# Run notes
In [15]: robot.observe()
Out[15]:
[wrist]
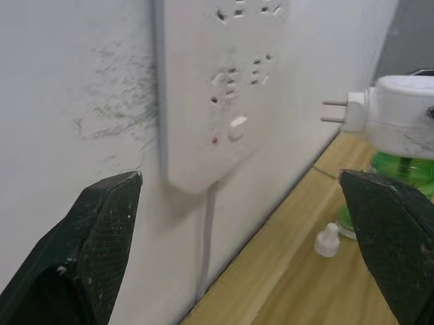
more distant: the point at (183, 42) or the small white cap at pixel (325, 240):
small white cap at pixel (325, 240)
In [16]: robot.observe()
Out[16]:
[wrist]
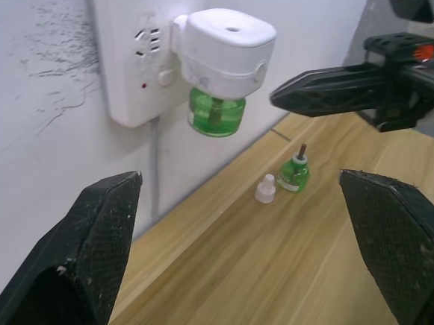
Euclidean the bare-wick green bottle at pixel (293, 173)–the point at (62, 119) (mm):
317
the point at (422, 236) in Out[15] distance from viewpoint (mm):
63
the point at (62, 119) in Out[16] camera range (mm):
204
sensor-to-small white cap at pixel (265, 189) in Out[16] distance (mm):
412
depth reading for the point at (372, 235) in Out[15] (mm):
82
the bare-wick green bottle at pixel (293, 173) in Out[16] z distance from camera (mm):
430
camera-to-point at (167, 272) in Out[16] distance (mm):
335
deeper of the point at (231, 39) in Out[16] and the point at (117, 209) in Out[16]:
point at (231, 39) in Out[16]
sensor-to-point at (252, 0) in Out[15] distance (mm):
143
